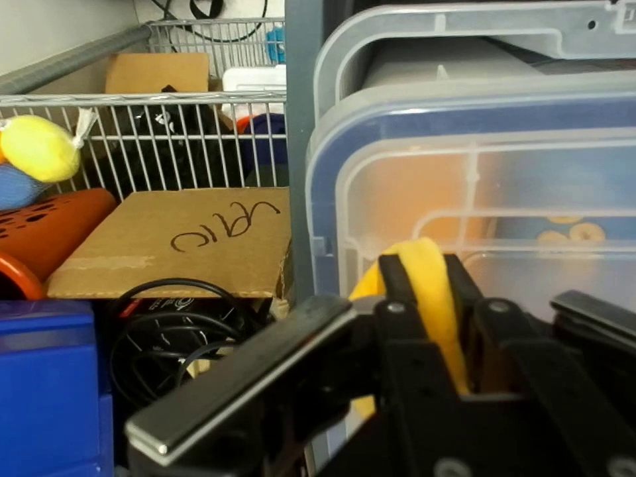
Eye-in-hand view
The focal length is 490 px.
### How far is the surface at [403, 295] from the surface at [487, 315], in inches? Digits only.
0.9

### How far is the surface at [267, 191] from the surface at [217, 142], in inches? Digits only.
3.7

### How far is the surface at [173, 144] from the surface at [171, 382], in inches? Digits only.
12.2

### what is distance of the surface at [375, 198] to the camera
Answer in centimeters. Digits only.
20.3

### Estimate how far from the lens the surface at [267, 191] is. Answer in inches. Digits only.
23.7

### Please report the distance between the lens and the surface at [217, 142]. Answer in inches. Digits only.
24.5

